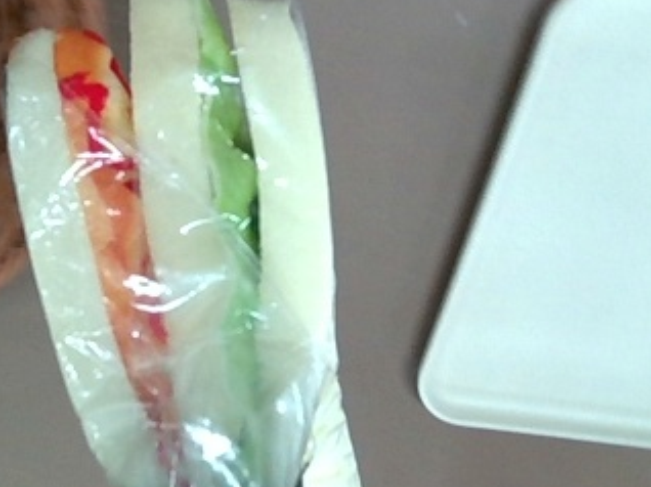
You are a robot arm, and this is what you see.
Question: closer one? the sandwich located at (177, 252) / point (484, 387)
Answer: the sandwich located at (177, 252)

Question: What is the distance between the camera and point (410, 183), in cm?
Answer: 40.3 centimeters

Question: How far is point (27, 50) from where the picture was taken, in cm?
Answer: 13.5 centimeters

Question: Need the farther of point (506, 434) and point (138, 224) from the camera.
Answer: point (506, 434)

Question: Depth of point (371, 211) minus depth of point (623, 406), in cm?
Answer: -8.5 centimeters

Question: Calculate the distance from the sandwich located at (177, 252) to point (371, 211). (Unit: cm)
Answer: 29.2 centimeters

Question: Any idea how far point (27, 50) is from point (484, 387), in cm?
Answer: 38.5 centimeters

